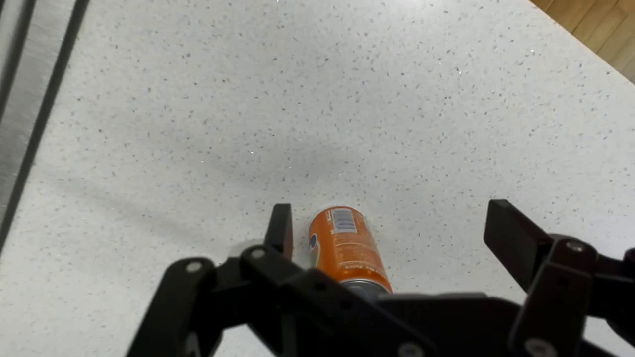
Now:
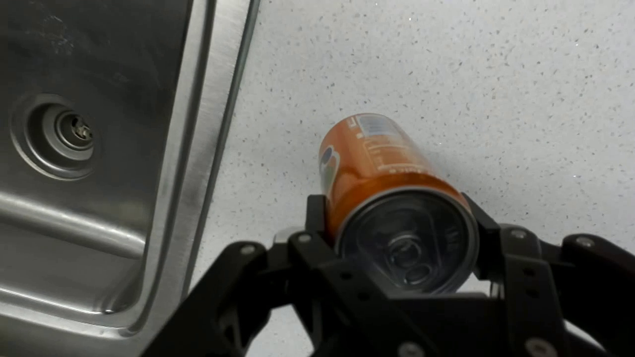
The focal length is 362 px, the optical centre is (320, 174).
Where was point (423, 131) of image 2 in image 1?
[283, 124]
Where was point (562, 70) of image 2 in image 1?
[423, 86]
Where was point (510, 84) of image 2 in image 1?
[373, 90]
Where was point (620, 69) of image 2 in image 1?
[476, 96]
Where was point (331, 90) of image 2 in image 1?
[185, 60]
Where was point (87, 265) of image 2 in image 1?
out of view
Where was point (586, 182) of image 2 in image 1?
[438, 202]
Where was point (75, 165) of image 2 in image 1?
out of view
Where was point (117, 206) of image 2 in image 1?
out of view
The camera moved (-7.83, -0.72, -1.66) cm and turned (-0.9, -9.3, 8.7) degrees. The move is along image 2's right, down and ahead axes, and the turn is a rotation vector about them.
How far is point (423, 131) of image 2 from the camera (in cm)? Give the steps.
Same point in image 1: (283, 124)
Lens distortion: small
Without the rotation = (283, 124) rotated by (0.9, 9.3, -8.7) degrees = (334, 120)
Shift in x = 334 - 423 = -89 px
Pixels from centre = 334 - 320 = 14 px
Depth = (focal length × move right - pixels from centre × move ahead) / shift = (362 × (-7.83) - 14 × (-1.66)) / (-89) = (-2834.46 - (-23.24)) / (-89) = -2811.22 / (-89) = 31.6 cm
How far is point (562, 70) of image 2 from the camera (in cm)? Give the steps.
Same point in image 1: (423, 86)
Lens distortion: small
Without the rotation = (423, 86) rotated by (0.9, 9.3, -8.7) degrees = (474, 54)
Shift in x = 474 - 562 = -88 px
Pixels from centre = 474 - 320 = 154 px
Depth = (focal length × move right - pixels from centre × move ahead) / shift = (362 × (-7.83) - 154 × (-1.66)) / (-88) = (-2834.46 - (-255.64)) / (-88) = -2578.82 / (-88) = 29.3 cm
